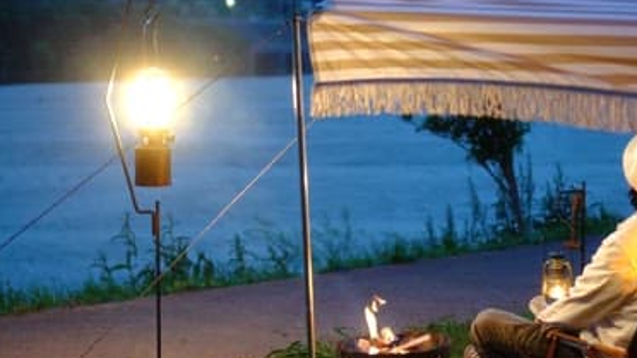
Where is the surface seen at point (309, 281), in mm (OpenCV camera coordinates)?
(-31, 336, 4752)

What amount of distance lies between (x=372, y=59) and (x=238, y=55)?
0.63 metres

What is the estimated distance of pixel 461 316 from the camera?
9.69 meters

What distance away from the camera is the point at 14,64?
179 feet

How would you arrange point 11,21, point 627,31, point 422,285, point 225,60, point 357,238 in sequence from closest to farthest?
point 627,31, point 225,60, point 422,285, point 357,238, point 11,21

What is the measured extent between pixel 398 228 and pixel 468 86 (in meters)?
20.8

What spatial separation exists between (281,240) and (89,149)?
33998 millimetres

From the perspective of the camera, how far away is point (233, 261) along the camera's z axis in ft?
48.1

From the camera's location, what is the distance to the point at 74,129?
5874 cm

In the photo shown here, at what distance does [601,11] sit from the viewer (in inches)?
183

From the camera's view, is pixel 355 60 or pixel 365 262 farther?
pixel 365 262

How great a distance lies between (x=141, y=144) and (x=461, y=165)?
39.1 metres

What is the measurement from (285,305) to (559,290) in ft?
13.0

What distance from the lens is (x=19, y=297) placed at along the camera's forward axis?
1172cm

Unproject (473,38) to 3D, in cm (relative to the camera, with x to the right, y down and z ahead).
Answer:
(50, -46, 471)

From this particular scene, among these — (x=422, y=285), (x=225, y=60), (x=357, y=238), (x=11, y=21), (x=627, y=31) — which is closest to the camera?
(x=627, y=31)

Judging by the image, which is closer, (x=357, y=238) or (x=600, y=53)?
(x=600, y=53)

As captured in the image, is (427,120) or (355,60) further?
(427,120)

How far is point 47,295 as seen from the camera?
11.9 m

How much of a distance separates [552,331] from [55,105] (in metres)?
68.5

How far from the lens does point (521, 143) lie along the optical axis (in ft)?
57.0

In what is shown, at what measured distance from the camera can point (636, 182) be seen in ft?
19.0

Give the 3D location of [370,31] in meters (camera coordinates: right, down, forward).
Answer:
(0.17, -0.49, 4.86)
